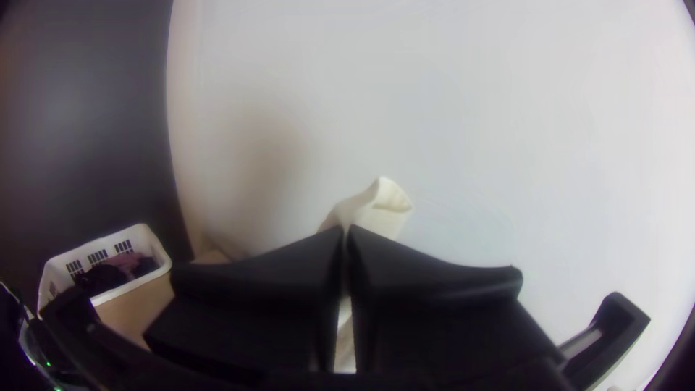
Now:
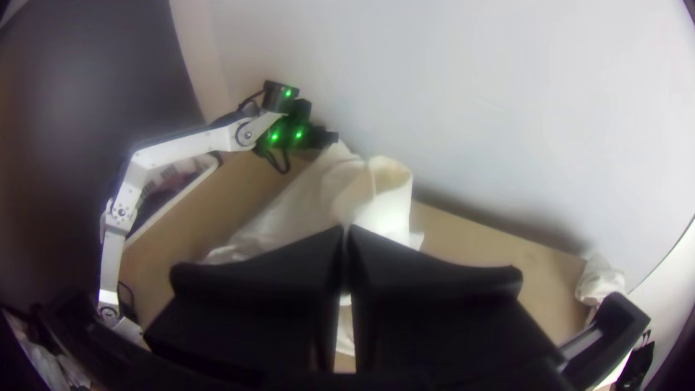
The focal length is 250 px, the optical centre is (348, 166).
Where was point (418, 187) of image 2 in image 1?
hidden
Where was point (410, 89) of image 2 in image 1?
[419, 234]
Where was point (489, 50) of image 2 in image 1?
[536, 189]
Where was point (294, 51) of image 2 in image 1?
[275, 154]
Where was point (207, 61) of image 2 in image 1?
[186, 135]
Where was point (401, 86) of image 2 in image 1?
[408, 229]
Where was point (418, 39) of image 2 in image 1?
[443, 169]
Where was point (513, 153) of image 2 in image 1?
[538, 309]
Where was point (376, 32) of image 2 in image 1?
[385, 151]
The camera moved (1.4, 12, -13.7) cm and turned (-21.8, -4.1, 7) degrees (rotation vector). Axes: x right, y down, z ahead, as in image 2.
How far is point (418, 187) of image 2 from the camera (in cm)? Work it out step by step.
In image 1: hidden, so can't triangulate
Depth: about 70.4 cm
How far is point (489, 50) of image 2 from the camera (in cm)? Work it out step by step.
In image 1: (536, 189)
Lens distortion: too large to triangulate
Depth: about 38.2 cm
